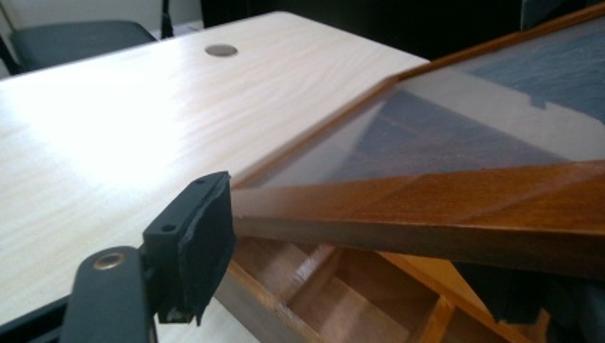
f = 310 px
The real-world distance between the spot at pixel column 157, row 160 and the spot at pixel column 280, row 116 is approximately 14cm.
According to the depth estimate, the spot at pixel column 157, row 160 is 28cm from the camera.
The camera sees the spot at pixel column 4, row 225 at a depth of 22cm.
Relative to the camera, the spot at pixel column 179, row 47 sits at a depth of 47cm.
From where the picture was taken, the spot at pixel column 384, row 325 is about 19cm away.
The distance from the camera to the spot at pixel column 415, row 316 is 19cm.
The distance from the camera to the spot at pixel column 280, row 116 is 36cm.
